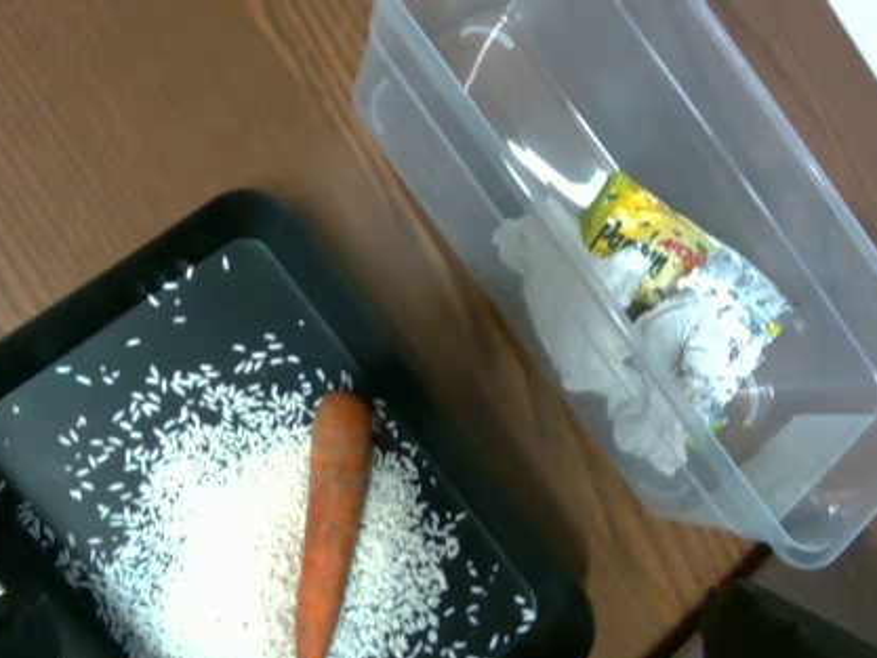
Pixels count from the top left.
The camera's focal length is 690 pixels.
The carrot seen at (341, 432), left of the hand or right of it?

left

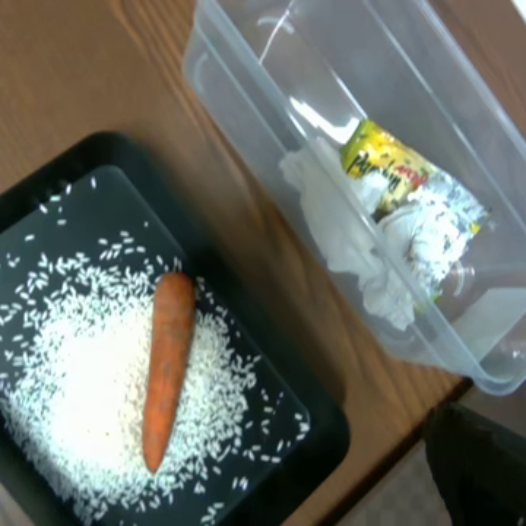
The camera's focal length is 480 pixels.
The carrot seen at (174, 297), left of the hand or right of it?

left

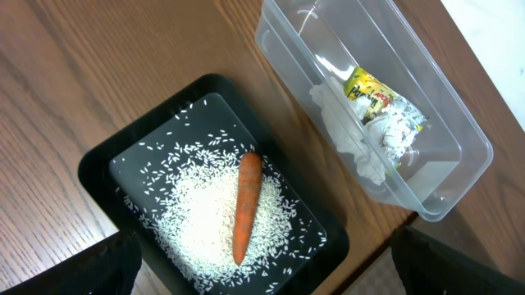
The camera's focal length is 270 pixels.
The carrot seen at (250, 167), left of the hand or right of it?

left

